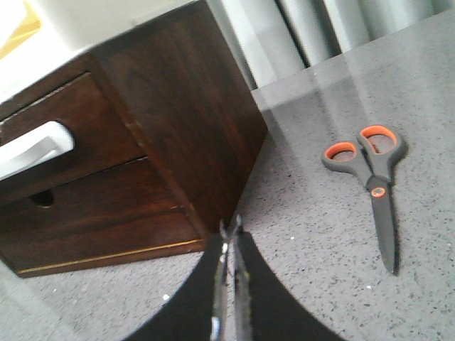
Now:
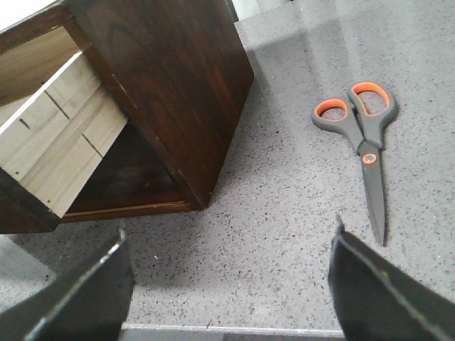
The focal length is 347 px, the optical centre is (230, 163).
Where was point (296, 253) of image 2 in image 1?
[305, 286]
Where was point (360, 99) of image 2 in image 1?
[369, 141]
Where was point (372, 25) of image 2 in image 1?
[380, 80]
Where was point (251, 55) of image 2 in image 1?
[267, 113]
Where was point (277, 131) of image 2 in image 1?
[289, 175]
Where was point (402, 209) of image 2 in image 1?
[413, 239]
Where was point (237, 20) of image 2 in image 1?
[256, 87]
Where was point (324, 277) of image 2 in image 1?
[334, 309]
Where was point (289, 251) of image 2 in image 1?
[298, 285]
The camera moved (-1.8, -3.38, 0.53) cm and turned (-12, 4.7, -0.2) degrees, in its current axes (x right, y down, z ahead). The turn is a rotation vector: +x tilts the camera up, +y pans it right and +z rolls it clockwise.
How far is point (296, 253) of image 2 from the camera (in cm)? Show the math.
In image 1: (305, 286)
Lens distortion: small
Without the rotation = (305, 286) rotated by (12, -4.7, 0.2) degrees = (272, 208)
Disparity in y = 208 − 253 = -45 px
Pixels from centre = 208 − 163 = 45 px
Depth = (focal length × move down − pixels from centre × move ahead) ÷ disparity = (347 × (-3.38) − 45 × 0.53) ÷ (-45) = (-1172.86 − 23.85) ÷ (-45) = -1196.71 ÷ (-45) = 26.6 cm
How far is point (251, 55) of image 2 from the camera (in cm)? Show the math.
In image 1: (267, 113)
Lens distortion: small
Without the rotation = (267, 113) rotated by (12, -4.7, 0.2) degrees = (240, 36)
Disparity in y = 36 − 55 = -19 px
Pixels from centre = 36 − 163 = -127 px
Depth = (focal length × move down − pixels from centre × move ahead) ÷ disparity = (347 × (-3.38) − (-127) × 0.53) ÷ (-19) = (-1172.86 − (-67.31)) ÷ (-19) = -1105.55 ÷ (-19) = 58.2 cm
